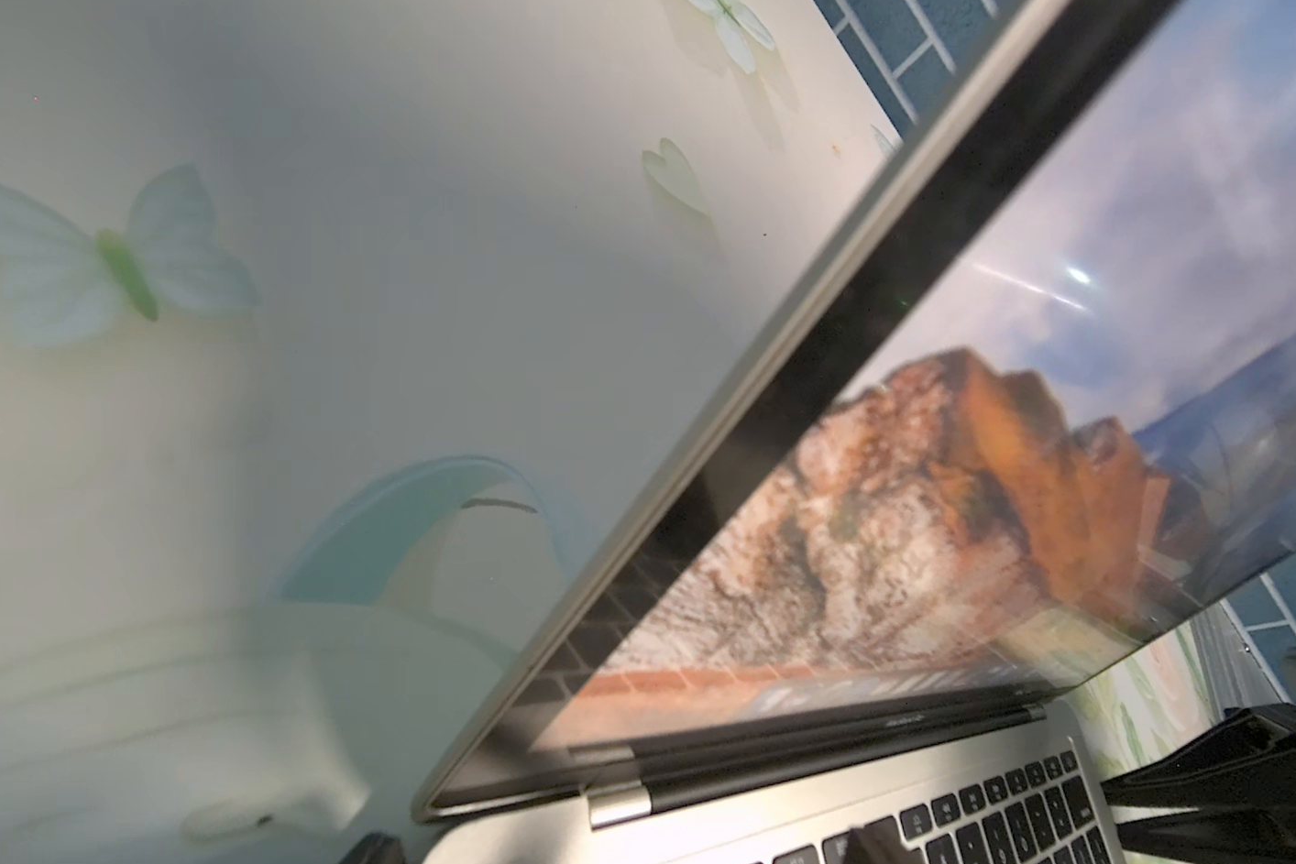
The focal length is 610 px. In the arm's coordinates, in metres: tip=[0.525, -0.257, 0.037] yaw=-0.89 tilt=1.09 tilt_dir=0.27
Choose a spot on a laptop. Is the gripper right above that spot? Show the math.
Laptop: at (818, 706)
Spot straight below the gripper: (570, 840)
Offset right in the image ≈ 0.052 m
Offset up in the image ≈ 0.023 m
Image right, in the arm's axes = (cos(yaw), sin(yaw)) = (cos(-0.89), sin(-0.89)) = (0.629, -0.777)
Image up, in the arm's axes = (-sin(yaw), cos(yaw)) = (0.777, 0.629)
Move = offset right * image right + offset up * image up = 0.052 * (0.629, -0.777) + 0.023 * (0.777, 0.629) = (0.051, -0.026) m
New position = tip + move = (0.525, -0.257) + (0.051, -0.026) = (0.576, -0.283) m
Distance to move = sqrt(0.051^2 + (-0.026)^2) = 0.057 m
Lined up (within 0.02 m)? 0.057 >= 0.02, so no
